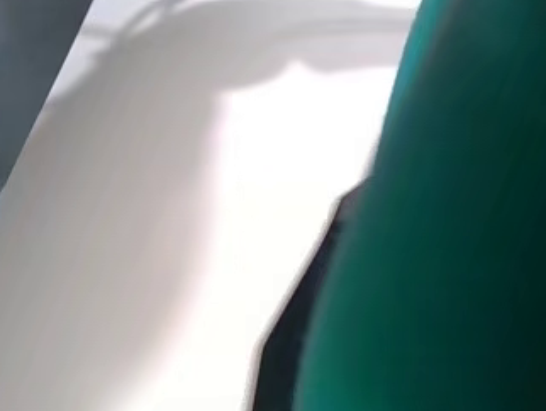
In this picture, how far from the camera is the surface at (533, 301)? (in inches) Close to 2.3 inches.
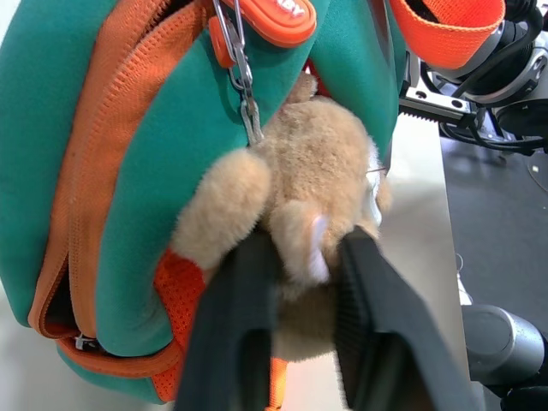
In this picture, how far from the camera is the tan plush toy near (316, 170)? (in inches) Close to 3.3 inches.
